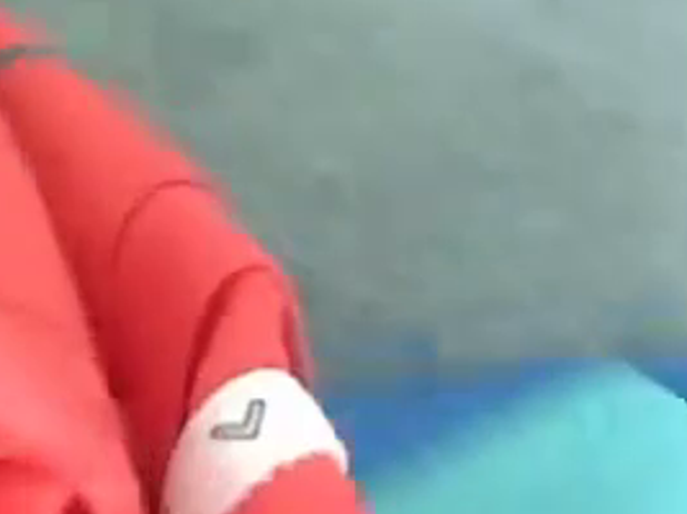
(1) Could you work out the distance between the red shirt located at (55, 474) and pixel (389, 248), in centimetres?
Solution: 16.5 cm
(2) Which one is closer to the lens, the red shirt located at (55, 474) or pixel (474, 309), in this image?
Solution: The red shirt located at (55, 474)
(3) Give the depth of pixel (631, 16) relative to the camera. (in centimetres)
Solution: 27.8 cm
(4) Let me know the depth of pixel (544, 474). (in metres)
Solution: 0.214 m
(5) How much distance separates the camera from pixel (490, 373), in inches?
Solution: 10.2 in
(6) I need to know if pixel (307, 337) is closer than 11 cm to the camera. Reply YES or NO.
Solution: NO
